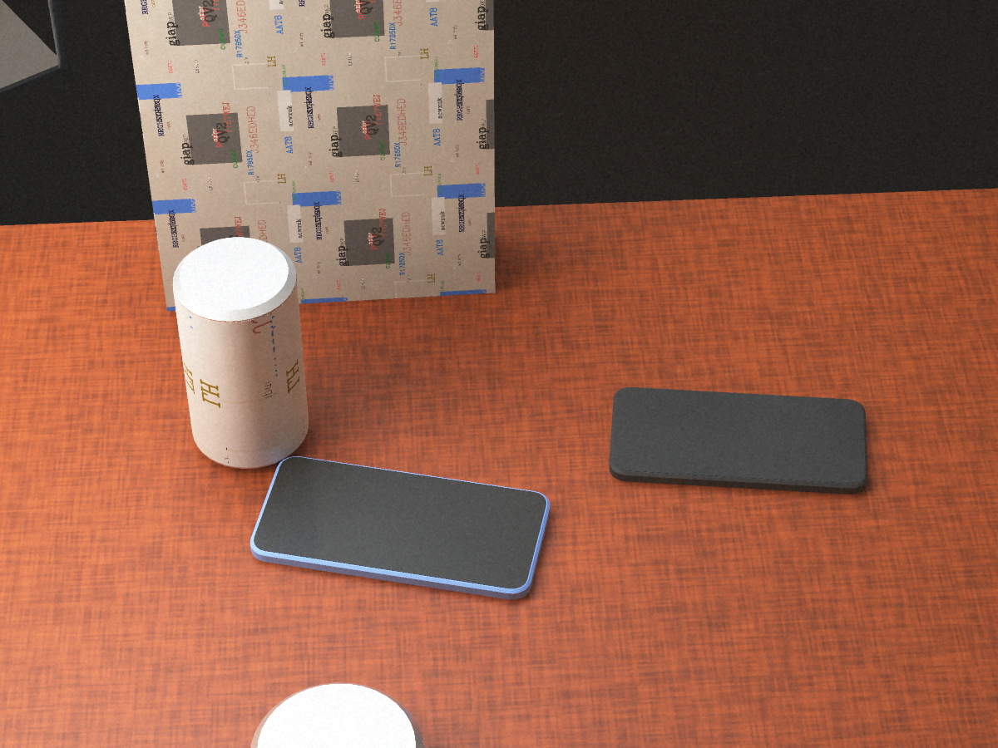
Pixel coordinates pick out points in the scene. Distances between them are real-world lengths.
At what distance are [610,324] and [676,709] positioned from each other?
11.27 inches

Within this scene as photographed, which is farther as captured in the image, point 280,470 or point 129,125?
point 129,125

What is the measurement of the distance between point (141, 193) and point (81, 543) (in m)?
1.33

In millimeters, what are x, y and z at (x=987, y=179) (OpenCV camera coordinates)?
(533, -212, 2601)

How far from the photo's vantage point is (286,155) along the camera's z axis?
1.35 meters

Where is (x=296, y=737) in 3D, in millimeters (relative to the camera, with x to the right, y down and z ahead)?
(-99, 178, 1164)

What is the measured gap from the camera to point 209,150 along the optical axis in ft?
4.41

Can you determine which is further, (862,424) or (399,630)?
(862,424)

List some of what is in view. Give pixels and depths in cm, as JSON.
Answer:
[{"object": "phone", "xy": [402, 527], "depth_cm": 129.7}]

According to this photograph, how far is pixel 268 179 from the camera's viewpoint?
53.70 inches

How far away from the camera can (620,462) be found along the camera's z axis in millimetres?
1331

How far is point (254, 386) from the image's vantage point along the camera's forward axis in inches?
50.78

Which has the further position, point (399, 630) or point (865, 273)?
point (865, 273)

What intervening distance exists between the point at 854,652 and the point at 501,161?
1.44 metres

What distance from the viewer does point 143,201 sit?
257.9 centimetres

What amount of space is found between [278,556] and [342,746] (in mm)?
155

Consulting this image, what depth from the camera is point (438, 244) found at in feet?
4.62

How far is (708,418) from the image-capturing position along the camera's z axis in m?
1.35
